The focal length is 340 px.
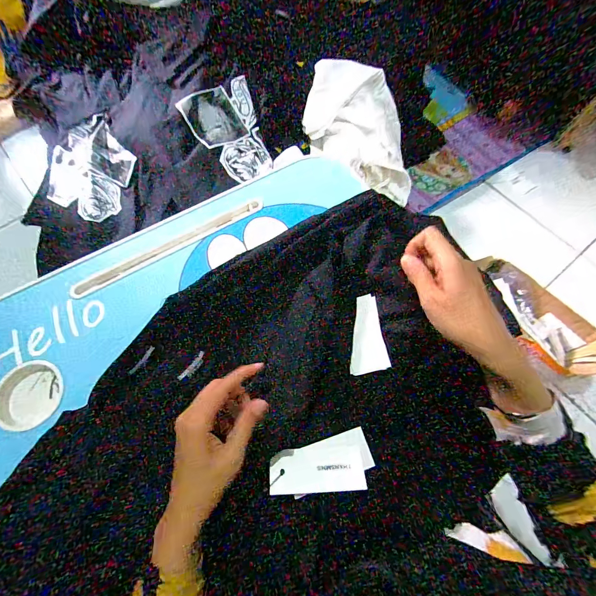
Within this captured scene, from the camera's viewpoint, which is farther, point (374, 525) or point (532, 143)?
point (532, 143)

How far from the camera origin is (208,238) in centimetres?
48.1

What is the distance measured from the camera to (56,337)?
0.418m

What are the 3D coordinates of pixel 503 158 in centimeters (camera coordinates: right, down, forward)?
(54.2, -36.7, 89.3)

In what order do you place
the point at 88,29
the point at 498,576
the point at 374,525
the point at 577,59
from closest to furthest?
the point at 498,576, the point at 374,525, the point at 577,59, the point at 88,29

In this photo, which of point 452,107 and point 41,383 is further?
point 452,107

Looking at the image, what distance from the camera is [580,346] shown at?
63.3 cm

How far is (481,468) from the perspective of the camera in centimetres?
33.3

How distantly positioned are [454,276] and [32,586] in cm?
46.0

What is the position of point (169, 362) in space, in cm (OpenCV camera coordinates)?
(-14.6, 7.3, 38.5)

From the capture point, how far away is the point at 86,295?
0.441 metres

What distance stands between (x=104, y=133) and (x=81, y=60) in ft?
0.689

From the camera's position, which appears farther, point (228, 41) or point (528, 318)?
point (228, 41)

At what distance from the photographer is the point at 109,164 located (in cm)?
80.6

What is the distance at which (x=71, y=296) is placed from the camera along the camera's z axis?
43.7cm

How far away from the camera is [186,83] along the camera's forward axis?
0.761 m

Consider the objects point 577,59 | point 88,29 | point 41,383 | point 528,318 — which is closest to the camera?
point 41,383

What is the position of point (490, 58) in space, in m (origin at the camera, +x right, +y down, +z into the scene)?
(0.482, -0.600, 0.849)

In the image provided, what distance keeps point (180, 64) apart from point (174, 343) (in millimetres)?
714

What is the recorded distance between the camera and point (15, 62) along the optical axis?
2.882ft

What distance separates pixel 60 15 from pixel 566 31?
118.0cm

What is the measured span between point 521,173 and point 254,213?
2.556 ft

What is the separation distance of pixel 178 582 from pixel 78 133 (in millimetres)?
956
